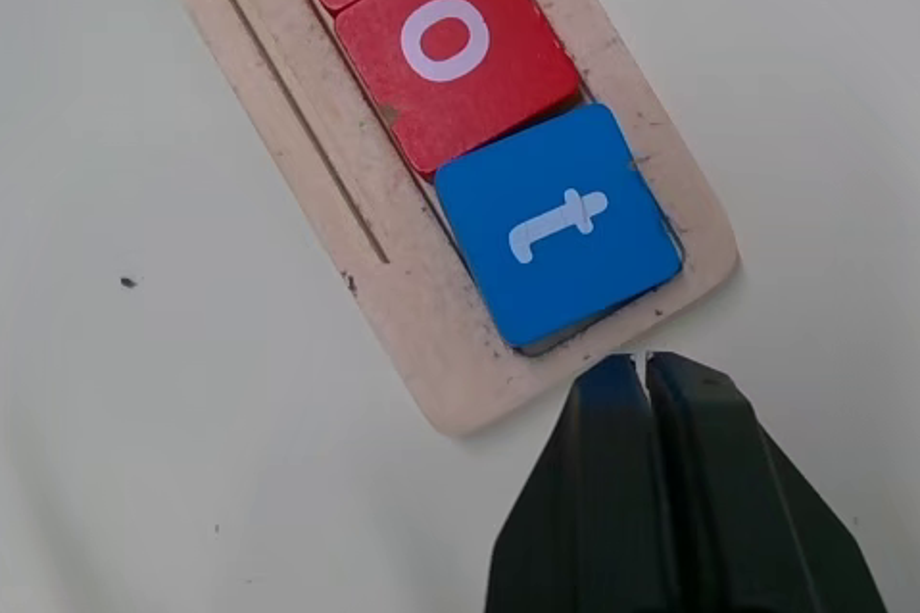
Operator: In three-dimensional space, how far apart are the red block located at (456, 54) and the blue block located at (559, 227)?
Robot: 3.6 cm
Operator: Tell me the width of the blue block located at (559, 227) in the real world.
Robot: 3.1 cm
